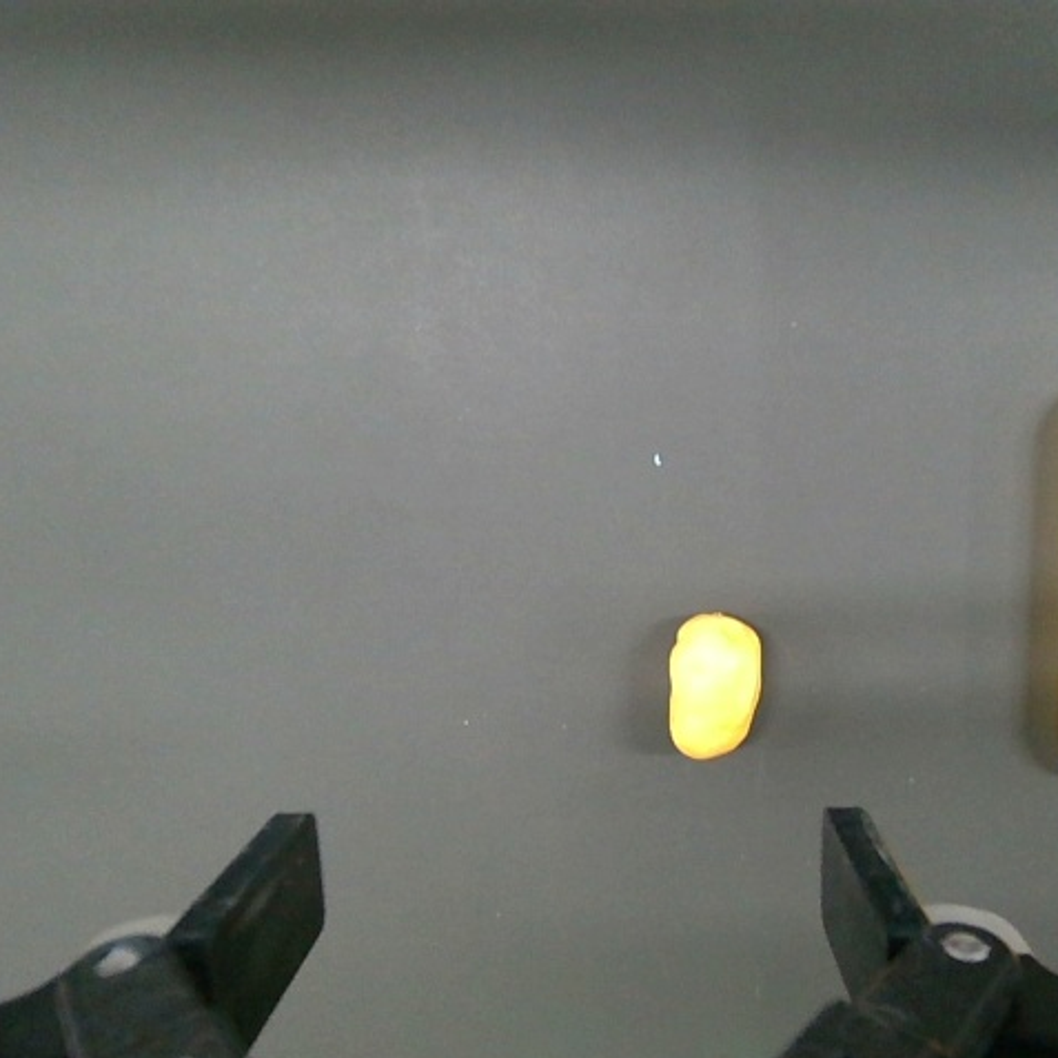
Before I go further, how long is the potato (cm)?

9.1 cm

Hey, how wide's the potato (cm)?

5.7 cm

